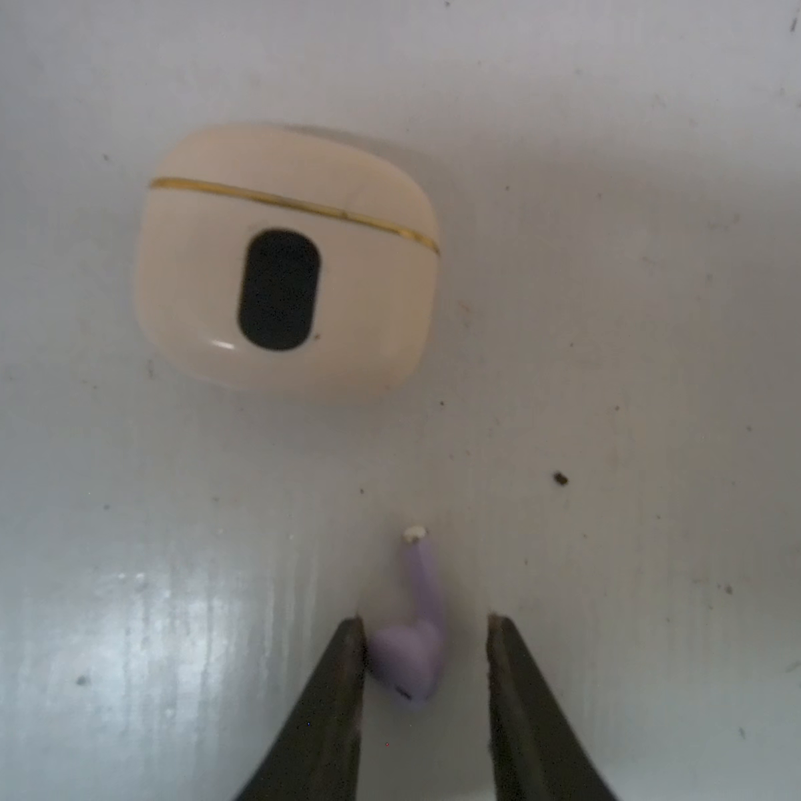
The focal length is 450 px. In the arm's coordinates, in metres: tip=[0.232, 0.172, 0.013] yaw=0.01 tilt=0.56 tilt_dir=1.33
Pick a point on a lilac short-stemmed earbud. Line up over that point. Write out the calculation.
Lilac short-stemmed earbud: at (415, 637)
Going straight down, the gripper lands at: (422, 641)
Gap right in the image ≈ -0.001 m
Gap up in the image ≈ 0.000 m
Image right, in the arm's axes = (cos(yaw), sin(yaw)) = (cos(0.01), sin(0.01)) = (1.000, 0.010)
Image up, in the arm's axes = (-sin(yaw), cos(yaw)) = (-0.010, 1.000)
Move = gap right × image right + gap up × image up = -0.001 × (1.000, 0.010) + 0.000 × (-0.010, 1.000) = (-0.001, 0.000) m
Target = tip + move = (0.232, 0.172) + (-0.001, 0.000) = (0.231, 0.172) m
Distance to move = √((-0.001)² + 0.000²) = 0.001 m
Lined up before the move (within 0.02 m)? 0.001 < 0.02, so yes
